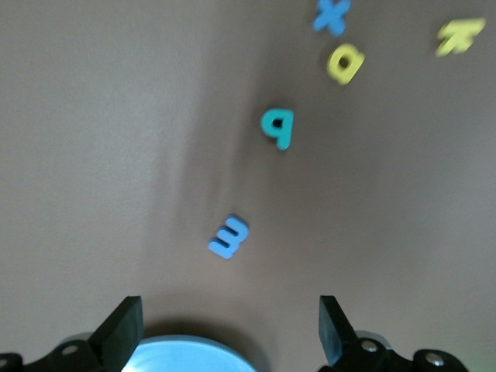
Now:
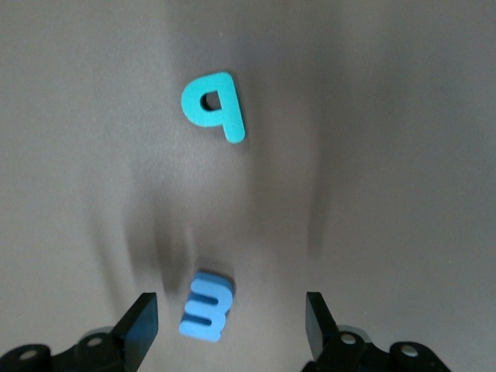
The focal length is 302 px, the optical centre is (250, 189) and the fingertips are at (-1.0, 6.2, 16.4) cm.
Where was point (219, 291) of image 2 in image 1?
[241, 229]
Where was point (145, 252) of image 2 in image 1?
[195, 192]
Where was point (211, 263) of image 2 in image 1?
[240, 212]
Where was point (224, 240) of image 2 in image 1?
[252, 201]
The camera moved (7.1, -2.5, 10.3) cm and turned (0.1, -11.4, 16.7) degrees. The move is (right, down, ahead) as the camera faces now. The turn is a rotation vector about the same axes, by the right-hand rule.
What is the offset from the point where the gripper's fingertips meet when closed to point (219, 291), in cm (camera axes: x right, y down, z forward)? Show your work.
Same point in image 1: (241, 229)
Lens distortion: small
Without the rotation = (241, 229) rotated by (-0.1, 11.4, -16.7) degrees = (313, 222)
Shift in x = 313 - 219 = 94 px
Pixels from centre = 313 - 250 = 63 px
Depth = (focal length × move right - pixels from centre × move ahead) / shift = (302 × 7.1 - 63 × 10.3) / 94 = (2144.2 - 648.9) / 94 = 1495.3 / 94 = 15.9 cm
Right of the camera = (x - centre x) × depth / focal length = (219 - 250) × 15.9 / 302 = -1.6 cm
Down from the camera = (y - centre y) × depth / focal length = (291 - 189) × 15.9 / 302 = 5.4 cm
From the fingertips = (right, down, depth) - fingertips = (-1.6, 5.4, 15.9) - (-1.0, 6.2, 16.4) = (-0.6, -0.8, -0.5) cm
Would the fingertips close on that exact spot? yes
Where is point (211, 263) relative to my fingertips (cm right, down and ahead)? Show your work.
Same point in image 1: (240, 212)
Lens distortion: small
Without the rotation = (240, 212) rotated by (-0.1, 11.4, -16.7) degrees = (307, 206)
Shift in x = 307 - 211 = 96 px
Pixels from centre = 307 - 250 = 57 px
Depth = (focal length × move right - pixels from centre × move ahead) / shift = (302 × 7.1 - 57 × 10.3) / 96 = (2144.2 - 587.1) / 96 = 1557.1 / 96 = 16.2 cm
Right of the camera = (x - centre x) × depth / focal length = (211 - 250) × 16.2 / 302 = -2.1 cm
Down from the camera = (y - centre y) × depth / focal length = (263 - 189) × 16.2 / 302 = 4.0 cm
From the fingertips = (right, down, depth) - fingertips = (-2.1, 4.0, 16.2) - (-1.0, 6.2, 16.4) = (-1.1, -2.2, -0.2) cm
Would the fingertips close on that exact spot? no
